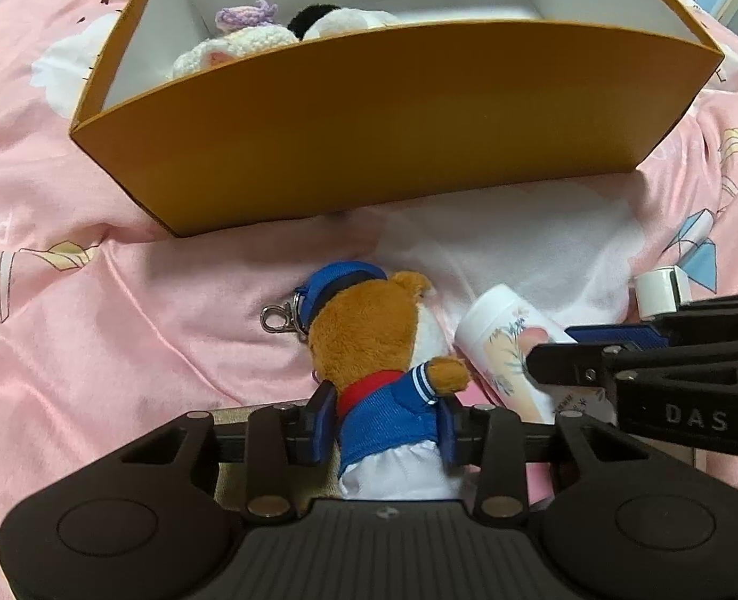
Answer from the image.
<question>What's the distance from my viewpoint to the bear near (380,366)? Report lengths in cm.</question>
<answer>13.4 cm</answer>
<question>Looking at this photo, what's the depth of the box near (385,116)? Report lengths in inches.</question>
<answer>5.7 in</answer>
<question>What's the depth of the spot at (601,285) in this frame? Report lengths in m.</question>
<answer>0.197 m</answer>
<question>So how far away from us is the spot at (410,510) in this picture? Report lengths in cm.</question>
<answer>6.0 cm</answer>
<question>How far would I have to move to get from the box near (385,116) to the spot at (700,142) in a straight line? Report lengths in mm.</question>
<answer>283 mm</answer>
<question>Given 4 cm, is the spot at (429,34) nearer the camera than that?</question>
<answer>No</answer>
